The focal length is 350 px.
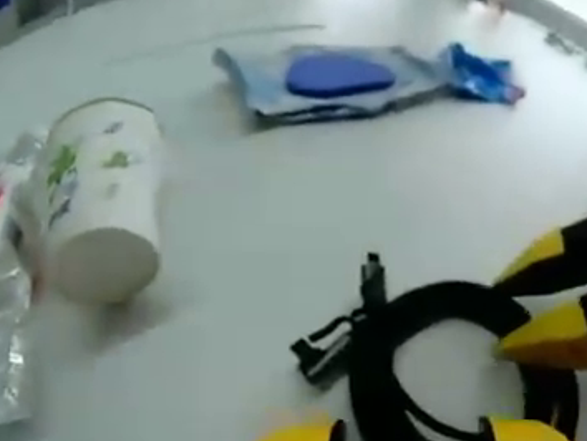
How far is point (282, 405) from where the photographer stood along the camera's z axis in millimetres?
126

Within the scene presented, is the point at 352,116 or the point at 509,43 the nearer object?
the point at 352,116

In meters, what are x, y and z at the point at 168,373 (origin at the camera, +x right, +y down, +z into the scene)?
(-0.057, 0.060, 0.133)

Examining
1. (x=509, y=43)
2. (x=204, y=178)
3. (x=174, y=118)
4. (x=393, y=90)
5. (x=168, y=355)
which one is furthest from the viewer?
(x=509, y=43)

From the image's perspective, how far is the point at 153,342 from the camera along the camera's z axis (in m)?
0.143

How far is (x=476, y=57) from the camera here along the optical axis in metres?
0.361

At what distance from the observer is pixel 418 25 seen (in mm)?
559

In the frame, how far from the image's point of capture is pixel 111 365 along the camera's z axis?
13.4cm

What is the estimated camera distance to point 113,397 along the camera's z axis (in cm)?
12.4

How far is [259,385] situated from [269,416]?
1.4 centimetres

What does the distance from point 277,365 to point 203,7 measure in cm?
61.7

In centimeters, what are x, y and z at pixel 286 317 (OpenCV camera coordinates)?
(-0.4, 4.2, 15.4)

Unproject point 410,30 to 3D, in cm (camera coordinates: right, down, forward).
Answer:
(17.1, -33.0, 51.7)

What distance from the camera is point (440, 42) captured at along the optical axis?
0.497 metres

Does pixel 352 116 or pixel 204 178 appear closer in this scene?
pixel 204 178

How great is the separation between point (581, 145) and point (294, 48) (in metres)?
0.353

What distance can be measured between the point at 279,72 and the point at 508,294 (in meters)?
0.259

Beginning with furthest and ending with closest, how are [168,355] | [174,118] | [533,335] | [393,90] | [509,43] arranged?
[509,43] > [393,90] > [174,118] > [168,355] > [533,335]

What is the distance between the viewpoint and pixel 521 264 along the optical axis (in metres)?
0.143

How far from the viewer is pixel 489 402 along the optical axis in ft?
0.401

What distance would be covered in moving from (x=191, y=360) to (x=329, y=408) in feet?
0.201

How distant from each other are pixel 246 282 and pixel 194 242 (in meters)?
0.038

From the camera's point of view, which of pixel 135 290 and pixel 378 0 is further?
pixel 378 0
